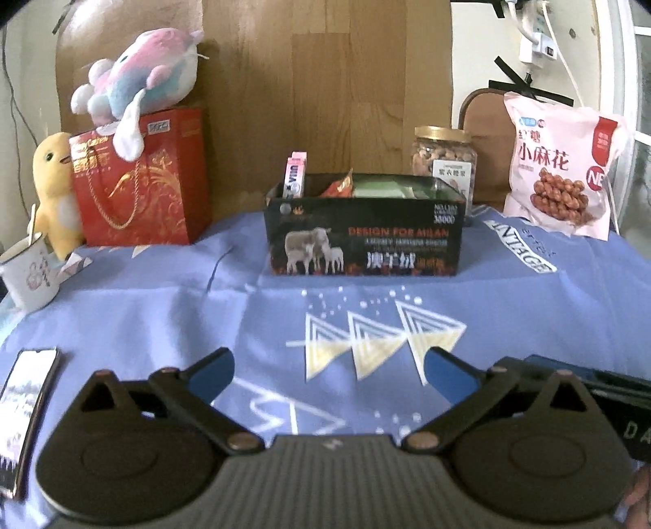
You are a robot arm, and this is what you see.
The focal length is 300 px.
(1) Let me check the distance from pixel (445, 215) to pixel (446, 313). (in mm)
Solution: 95 millimetres
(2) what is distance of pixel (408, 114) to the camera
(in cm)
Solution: 43.8 centimetres
